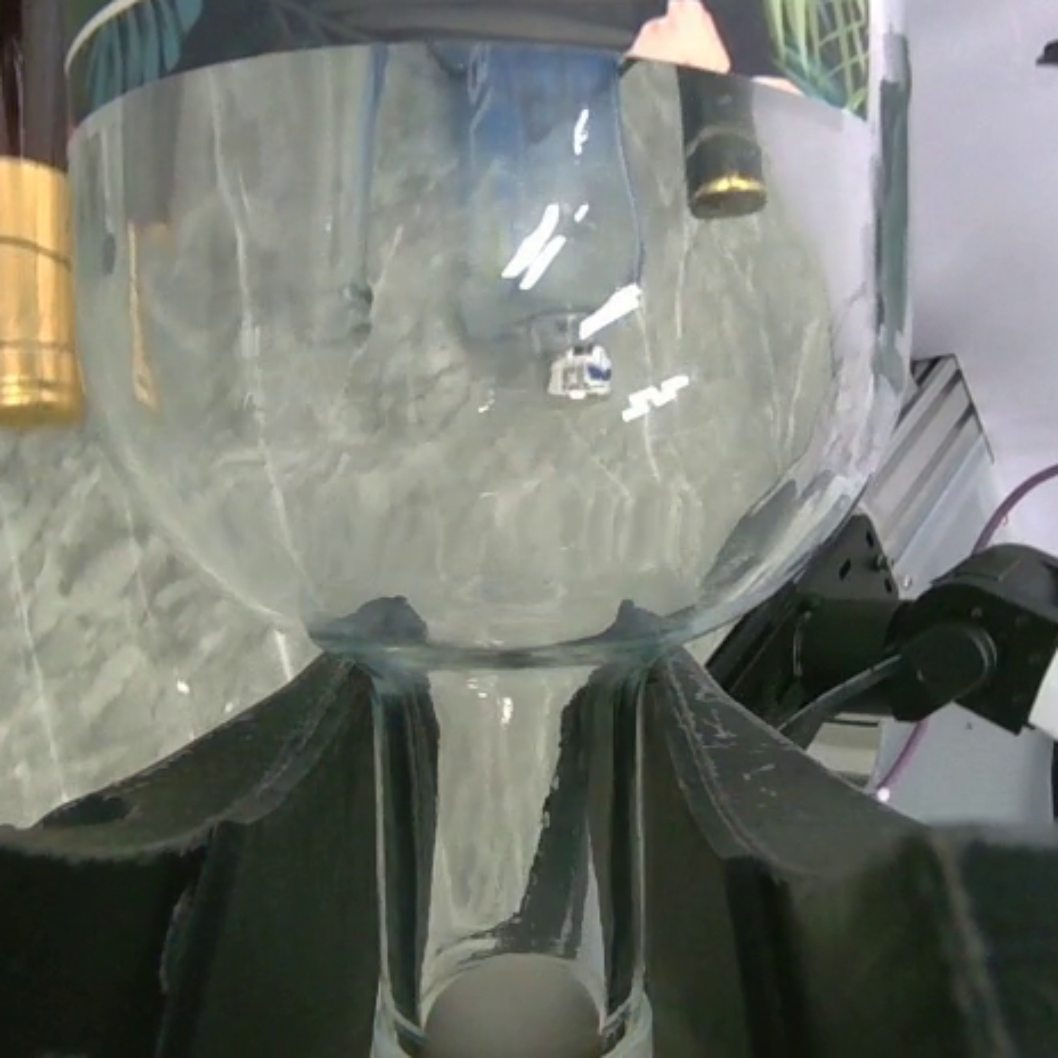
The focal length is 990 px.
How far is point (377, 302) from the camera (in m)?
0.091
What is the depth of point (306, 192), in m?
0.090
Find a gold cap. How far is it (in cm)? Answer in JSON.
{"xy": [7, 192], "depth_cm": 23.8}
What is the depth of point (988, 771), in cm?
71.6
